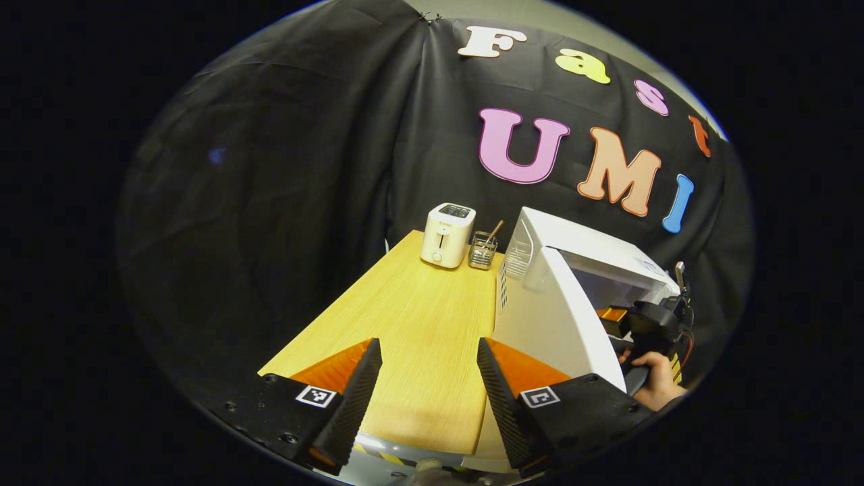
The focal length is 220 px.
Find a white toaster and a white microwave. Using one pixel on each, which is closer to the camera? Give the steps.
White toaster: at (447, 235), depth ≈ 57.8 cm
White microwave: at (580, 250), depth ≈ 29.2 cm
Depths: 29.2 < 57.8
Answer: white microwave
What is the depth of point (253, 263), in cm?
36.7
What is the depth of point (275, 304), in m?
0.449
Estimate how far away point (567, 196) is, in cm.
63.6
